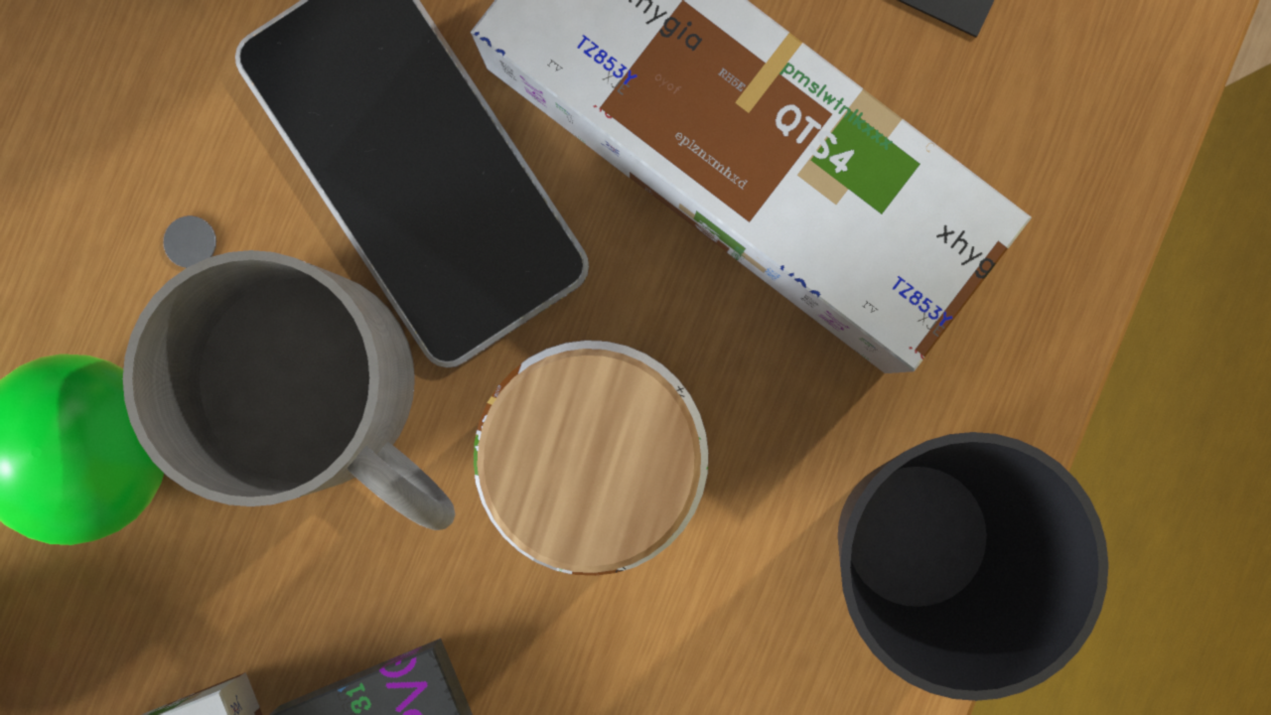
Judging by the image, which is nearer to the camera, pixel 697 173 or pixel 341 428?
pixel 697 173

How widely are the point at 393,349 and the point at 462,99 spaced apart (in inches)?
3.98

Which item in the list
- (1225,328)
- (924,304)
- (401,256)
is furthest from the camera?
(1225,328)

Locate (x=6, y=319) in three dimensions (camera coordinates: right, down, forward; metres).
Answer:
(-0.233, -0.014, 0.634)

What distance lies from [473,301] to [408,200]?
0.144ft

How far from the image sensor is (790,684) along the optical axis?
631 mm

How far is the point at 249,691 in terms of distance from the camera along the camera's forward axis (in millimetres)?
625

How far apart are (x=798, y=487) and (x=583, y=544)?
164 mm

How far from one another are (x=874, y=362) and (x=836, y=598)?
8.8 centimetres

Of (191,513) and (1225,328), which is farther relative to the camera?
(1225,328)

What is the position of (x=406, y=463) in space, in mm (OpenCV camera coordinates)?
(-81, 38, 608)

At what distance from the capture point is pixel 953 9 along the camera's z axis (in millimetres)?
633

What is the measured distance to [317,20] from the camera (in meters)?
0.628

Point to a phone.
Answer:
(414, 169)

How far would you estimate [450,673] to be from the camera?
24.35 inches

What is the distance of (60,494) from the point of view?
1.868ft

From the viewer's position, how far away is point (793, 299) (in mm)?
620

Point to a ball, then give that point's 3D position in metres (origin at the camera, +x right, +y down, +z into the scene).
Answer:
(70,452), at (-0.187, 0.031, 0.568)

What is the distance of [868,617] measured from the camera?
55.0cm
